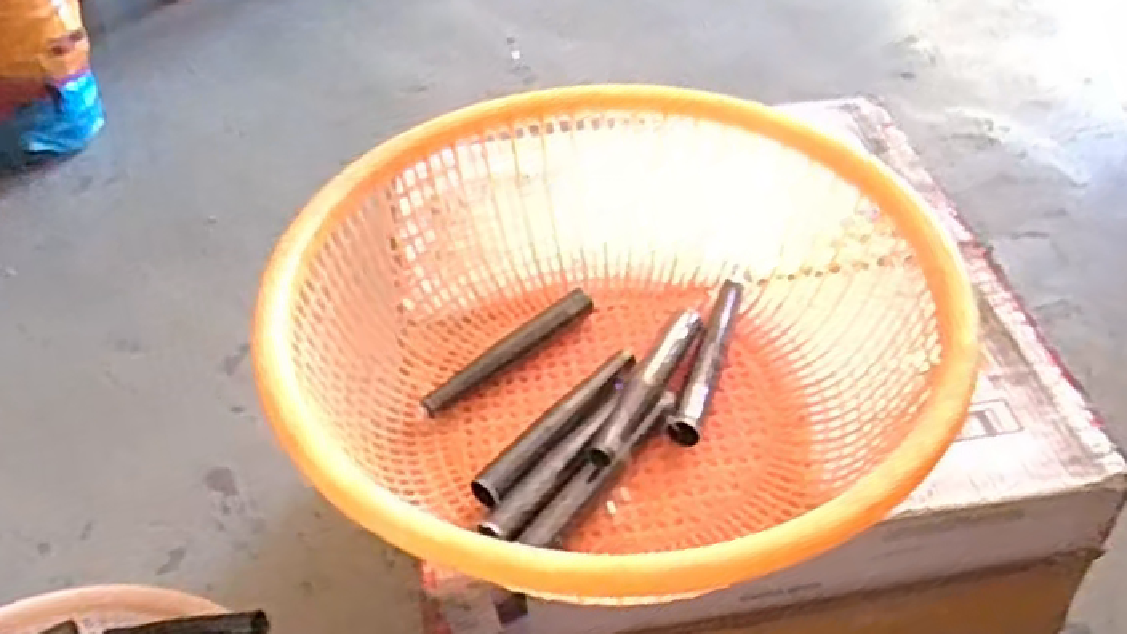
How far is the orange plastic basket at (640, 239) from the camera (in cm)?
65.4
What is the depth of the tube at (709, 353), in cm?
70.3
